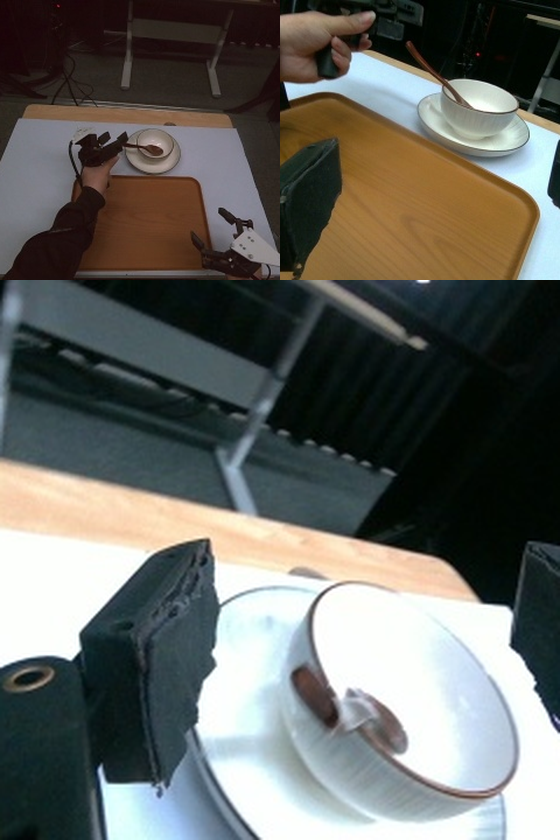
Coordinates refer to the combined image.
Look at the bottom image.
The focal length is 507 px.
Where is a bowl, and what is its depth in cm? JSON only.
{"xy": [409, 719], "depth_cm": 25.6}
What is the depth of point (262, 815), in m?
0.198
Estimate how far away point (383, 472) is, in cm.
283.9
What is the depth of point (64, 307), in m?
1.418
